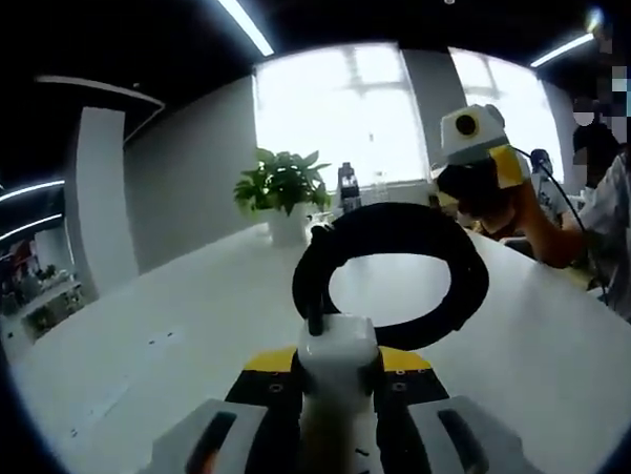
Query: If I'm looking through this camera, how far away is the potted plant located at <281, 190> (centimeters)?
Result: 74.4 centimetres
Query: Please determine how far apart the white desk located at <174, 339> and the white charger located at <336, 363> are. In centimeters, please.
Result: 27.7 centimetres
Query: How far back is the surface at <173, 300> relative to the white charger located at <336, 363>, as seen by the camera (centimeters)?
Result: 31.0 centimetres
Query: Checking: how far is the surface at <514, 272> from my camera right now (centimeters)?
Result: 23.9 centimetres
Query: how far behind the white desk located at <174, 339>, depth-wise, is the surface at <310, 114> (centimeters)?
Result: 182.9 centimetres
